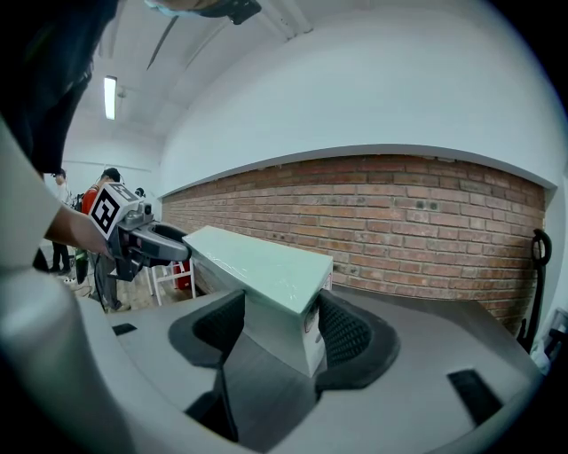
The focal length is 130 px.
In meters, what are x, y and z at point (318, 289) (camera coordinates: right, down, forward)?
(0.024, 0.045, 0.085)

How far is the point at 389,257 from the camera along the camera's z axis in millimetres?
530

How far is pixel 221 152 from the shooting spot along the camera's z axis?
39.06 inches

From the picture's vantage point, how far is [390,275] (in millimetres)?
520

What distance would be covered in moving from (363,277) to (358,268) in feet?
0.18

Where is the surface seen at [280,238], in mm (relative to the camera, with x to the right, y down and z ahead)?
(-19, 96, 855)

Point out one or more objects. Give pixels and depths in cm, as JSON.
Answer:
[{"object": "box", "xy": [256, 262], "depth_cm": 10.7}]

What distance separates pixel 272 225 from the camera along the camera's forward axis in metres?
0.89

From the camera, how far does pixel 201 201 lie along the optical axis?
4.703 feet

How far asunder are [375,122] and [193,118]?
92.31 inches

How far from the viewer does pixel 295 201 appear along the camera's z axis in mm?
795

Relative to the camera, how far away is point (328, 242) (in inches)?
27.14

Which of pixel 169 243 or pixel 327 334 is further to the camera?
pixel 169 243

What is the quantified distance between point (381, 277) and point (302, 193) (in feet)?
2.02

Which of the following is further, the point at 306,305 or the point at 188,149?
the point at 188,149

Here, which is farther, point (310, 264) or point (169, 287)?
point (169, 287)

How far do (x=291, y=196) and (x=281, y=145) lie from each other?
29.8 cm

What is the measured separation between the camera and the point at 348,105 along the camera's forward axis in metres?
0.48
